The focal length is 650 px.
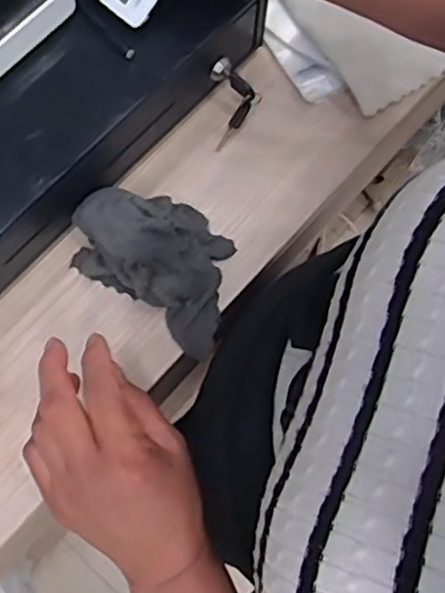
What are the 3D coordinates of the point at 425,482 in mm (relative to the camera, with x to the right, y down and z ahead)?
(74, 68, 245)

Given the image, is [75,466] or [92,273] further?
[92,273]

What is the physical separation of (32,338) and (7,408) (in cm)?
5.9

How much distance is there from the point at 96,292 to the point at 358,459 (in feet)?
1.05

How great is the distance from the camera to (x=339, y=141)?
56.1 centimetres

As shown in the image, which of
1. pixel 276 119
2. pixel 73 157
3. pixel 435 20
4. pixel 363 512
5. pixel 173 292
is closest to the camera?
pixel 363 512

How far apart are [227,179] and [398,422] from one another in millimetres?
341

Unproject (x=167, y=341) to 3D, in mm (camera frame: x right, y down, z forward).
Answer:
(-45, 36, 535)

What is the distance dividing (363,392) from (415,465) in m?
0.04

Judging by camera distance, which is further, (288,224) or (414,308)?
(288,224)

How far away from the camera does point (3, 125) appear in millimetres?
464

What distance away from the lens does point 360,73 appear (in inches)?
21.58

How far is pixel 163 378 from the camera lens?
1.743 ft

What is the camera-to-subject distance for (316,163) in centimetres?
56.0

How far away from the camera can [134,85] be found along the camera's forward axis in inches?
18.32

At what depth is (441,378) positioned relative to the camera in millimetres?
255

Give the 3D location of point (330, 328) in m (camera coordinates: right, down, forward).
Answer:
(0.052, 0.015, 0.316)

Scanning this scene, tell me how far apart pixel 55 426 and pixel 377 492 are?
0.19 m

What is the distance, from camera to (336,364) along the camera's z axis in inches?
11.78

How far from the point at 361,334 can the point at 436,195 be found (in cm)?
7.1

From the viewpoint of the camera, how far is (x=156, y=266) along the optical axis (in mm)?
501

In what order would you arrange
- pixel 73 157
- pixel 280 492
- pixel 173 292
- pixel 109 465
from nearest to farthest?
pixel 280 492
pixel 109 465
pixel 73 157
pixel 173 292

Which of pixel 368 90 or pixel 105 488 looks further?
pixel 368 90
